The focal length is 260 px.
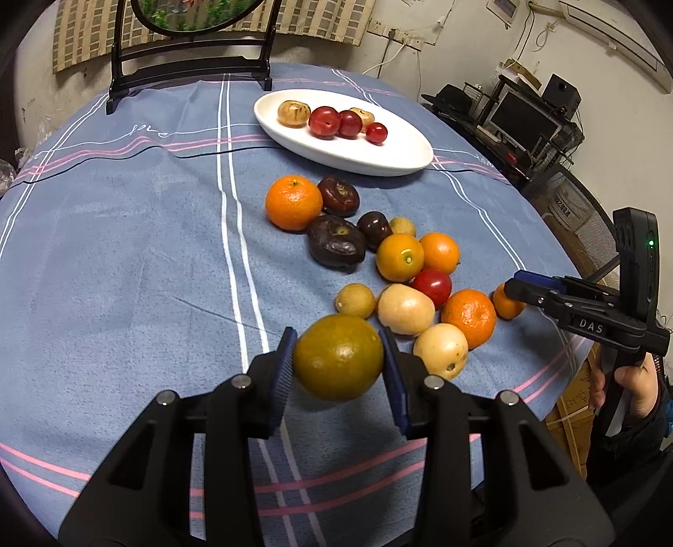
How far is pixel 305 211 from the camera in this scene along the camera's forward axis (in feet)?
0.622

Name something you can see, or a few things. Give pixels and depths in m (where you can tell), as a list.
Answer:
- white oval plate [404, 147]: 0.355 m
- greenish-yellow citrus fruit [337, 357]: 0.091 m
- mesh chair [575, 218]

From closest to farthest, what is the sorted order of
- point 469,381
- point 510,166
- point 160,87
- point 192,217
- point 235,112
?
point 469,381 → point 192,217 → point 235,112 → point 160,87 → point 510,166

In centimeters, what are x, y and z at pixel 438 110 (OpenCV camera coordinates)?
(56.1, -86.8, 115.6)

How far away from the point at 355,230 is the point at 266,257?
2.74 inches

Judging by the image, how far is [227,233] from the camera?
17.7 cm

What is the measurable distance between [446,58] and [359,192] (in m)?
1.491

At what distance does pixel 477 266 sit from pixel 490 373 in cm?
11.8

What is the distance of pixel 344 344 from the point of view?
0.094 m

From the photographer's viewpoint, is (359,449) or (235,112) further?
(235,112)

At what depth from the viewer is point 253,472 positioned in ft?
0.303

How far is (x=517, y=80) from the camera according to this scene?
881mm

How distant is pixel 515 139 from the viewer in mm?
1104

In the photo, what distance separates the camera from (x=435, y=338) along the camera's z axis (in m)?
0.145

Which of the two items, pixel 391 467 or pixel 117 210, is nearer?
pixel 391 467

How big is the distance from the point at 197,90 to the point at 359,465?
57.9 cm

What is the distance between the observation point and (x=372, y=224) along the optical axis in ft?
0.668

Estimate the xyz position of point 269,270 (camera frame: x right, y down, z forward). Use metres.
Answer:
(-0.046, 0.002, 0.175)
